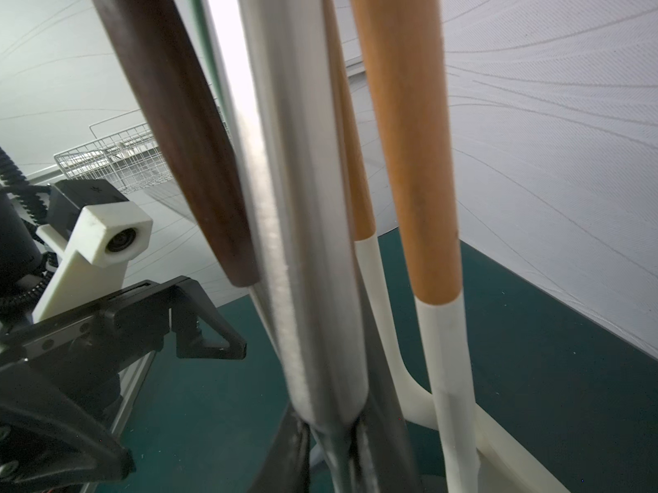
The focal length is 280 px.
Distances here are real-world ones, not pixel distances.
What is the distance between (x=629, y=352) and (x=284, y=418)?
18.20 inches

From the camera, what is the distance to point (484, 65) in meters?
0.406

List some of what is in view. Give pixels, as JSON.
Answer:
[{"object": "steel spatula", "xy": [307, 256]}]

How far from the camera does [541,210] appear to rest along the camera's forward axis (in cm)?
41.9

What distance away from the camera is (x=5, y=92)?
0.493m

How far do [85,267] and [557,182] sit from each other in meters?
0.526

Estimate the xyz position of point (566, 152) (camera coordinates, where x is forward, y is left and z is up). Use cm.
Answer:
(35.5, -30.4, 11.3)

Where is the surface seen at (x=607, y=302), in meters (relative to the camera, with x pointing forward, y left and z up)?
(0.374, -0.372, -0.069)

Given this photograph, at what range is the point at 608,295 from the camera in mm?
370

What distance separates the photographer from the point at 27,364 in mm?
147

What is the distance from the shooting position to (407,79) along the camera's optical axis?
0.060 m

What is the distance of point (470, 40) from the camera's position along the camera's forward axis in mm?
411

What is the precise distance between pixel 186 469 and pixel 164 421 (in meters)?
0.111

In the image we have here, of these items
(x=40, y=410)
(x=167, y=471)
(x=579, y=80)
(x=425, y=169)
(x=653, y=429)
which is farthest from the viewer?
(x=167, y=471)

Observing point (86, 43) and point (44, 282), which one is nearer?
point (44, 282)

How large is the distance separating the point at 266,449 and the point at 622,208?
1.688 ft

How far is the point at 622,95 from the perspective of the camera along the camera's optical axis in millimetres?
281

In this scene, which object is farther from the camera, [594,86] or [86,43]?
[86,43]
